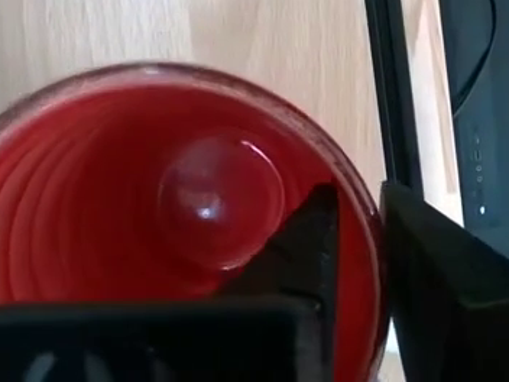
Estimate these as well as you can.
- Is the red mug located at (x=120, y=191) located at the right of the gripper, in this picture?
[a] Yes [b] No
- b
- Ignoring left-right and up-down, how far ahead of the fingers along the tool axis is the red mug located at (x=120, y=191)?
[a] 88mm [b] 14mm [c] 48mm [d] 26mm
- d
